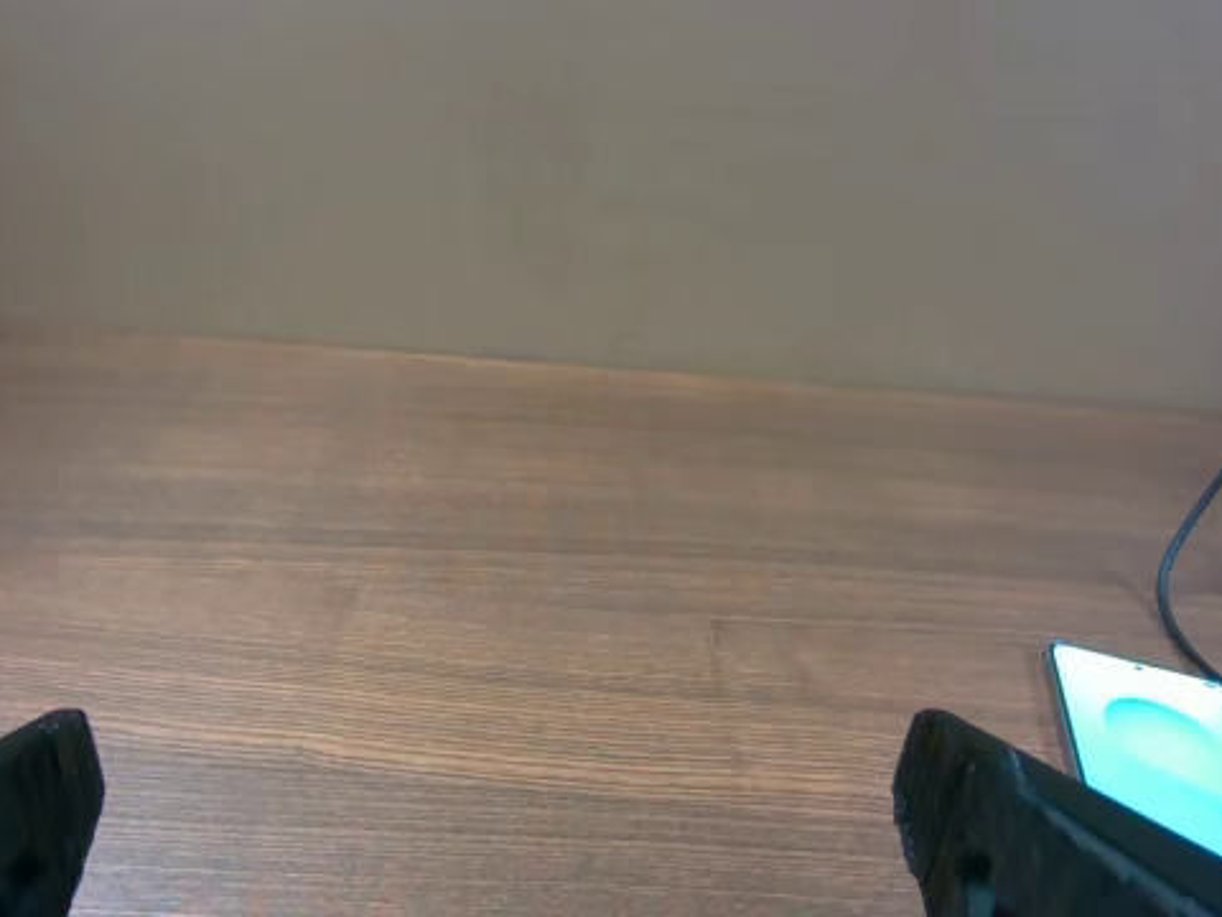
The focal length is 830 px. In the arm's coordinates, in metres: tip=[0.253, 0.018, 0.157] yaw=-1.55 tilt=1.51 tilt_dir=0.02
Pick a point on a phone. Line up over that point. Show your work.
Phone: at (1159, 734)
Spot straight below the gripper: below the image
Gap right in the image ≈ 0.271 m
Gap up in the image ≈ 0.164 m
Image right, in the arm's axes = (cos(yaw), sin(yaw)) = (cos(-1.55), sin(-1.55)) = (0.021, -1.000)
Image up, in the arm's axes = (-sin(yaw), cos(yaw)) = (1.000, 0.021)
Move = gap right * image right + gap up * image up = 0.271 * (0.021, -1.000) + 0.164 * (1.000, 0.021) = (0.170, -0.268) m
New position = tip + move = (0.253, 0.018) + (0.170, -0.268) = (0.423, -0.250) m
Length of the move = sqrt(0.170^2 + (-0.268)^2) = 0.317 m
Lined up before moving (within 0.02 m)? 0.317 >= 0.02, so no
